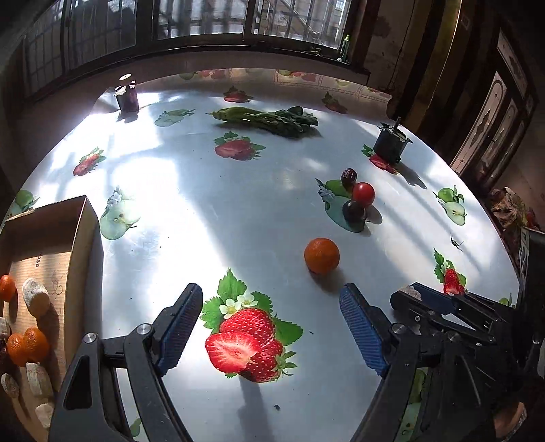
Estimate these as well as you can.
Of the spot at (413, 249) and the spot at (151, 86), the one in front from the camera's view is the spot at (413, 249).
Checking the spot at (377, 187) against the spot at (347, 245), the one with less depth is the spot at (347, 245).
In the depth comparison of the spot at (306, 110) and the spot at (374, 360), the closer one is the spot at (374, 360).
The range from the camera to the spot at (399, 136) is 32 centimetres.
